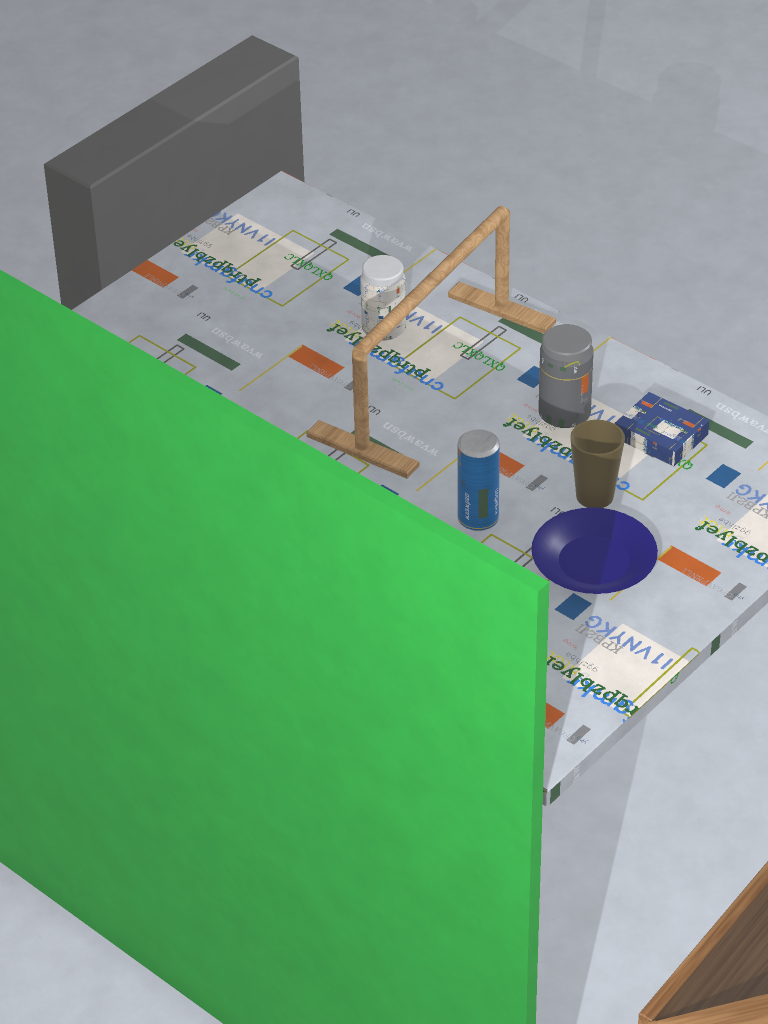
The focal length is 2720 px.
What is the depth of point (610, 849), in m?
4.247
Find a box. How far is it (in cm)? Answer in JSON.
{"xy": [662, 428], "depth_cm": 360.4}
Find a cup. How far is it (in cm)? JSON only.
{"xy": [596, 461], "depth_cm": 346.3}
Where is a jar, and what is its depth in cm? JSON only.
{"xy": [565, 376], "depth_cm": 358.1}
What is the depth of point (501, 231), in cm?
373.3
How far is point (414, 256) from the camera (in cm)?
393.6
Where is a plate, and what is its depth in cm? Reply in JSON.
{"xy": [594, 550], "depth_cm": 346.7}
